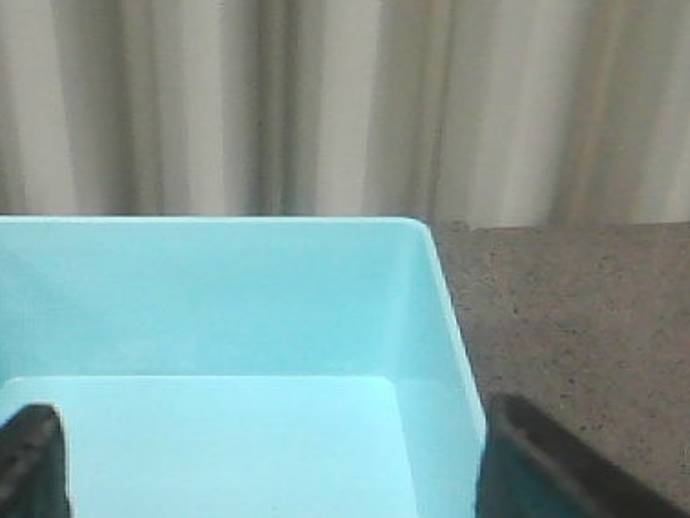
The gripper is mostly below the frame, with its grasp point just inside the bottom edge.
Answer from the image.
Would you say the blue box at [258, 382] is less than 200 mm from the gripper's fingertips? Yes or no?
No

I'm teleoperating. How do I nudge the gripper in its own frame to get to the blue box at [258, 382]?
Left 1 mm, down 178 mm and forward 356 mm

